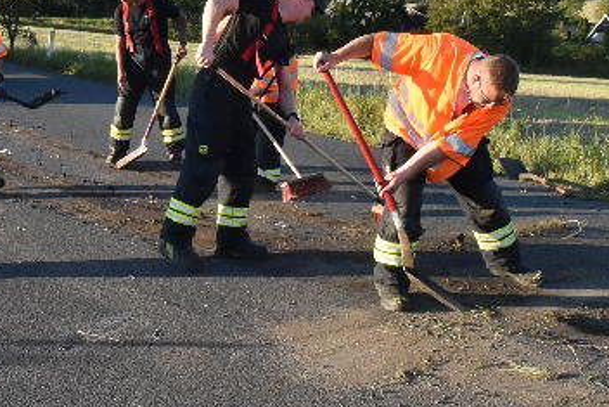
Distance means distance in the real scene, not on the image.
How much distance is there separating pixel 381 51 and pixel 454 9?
161ft

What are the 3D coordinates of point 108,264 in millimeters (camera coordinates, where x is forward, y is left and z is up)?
(5438, 1139, -351)

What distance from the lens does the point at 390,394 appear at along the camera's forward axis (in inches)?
150

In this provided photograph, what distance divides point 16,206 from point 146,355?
10.1ft

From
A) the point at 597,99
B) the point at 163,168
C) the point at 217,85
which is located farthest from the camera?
the point at 597,99

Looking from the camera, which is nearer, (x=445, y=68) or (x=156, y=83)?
(x=445, y=68)

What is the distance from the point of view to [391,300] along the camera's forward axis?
188 inches

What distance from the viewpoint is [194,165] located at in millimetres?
5346

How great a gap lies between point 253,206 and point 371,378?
312cm

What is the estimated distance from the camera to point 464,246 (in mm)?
5934

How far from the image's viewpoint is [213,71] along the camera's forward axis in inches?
213

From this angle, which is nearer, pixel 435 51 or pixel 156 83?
pixel 435 51

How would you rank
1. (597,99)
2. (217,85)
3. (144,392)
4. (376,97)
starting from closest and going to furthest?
(144,392)
(217,85)
(376,97)
(597,99)

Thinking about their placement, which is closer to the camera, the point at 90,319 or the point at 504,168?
the point at 90,319

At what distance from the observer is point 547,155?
891 cm

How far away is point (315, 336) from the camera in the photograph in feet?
14.5

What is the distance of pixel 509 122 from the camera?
1076 centimetres

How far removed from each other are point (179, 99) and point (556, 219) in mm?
7519

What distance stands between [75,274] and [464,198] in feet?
7.13

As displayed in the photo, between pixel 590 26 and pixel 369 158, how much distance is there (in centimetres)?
6532

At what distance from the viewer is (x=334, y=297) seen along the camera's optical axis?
4.99 metres

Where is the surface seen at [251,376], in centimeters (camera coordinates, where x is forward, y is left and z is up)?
(394, 22, -71)

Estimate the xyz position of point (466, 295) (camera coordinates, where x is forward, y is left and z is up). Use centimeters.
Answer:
(503, -83, -47)
